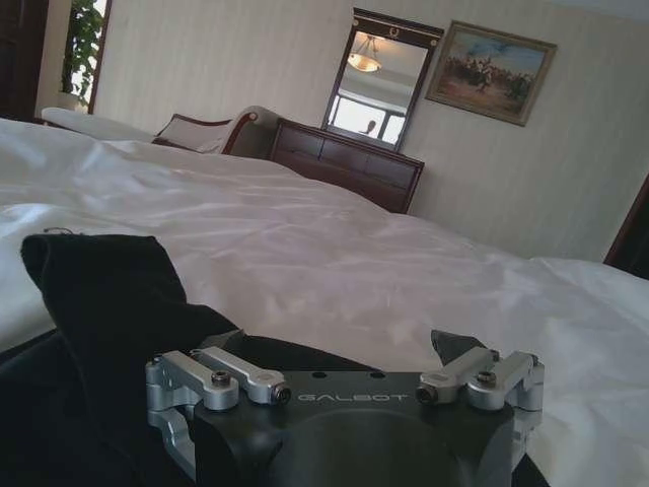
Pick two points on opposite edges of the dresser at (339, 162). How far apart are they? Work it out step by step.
True size ~ 111.0 cm
Edges: (275, 139), (413, 189)
Size in the image = sqrt((413 - 275)**2 + (189 - 139)**2) = 147 px
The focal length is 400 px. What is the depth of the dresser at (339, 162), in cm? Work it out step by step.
Depth = focal length * true size / size in the image = 400 * 111.0 / 147 = 302.0 cm
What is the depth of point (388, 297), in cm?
43.8
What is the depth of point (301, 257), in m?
0.481
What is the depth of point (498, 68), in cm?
302.2
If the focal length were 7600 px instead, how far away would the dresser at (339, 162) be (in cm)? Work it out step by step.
Depth = focal length * true size / size in the image = 7600 * 111.0 / 147 = 5738.8 cm
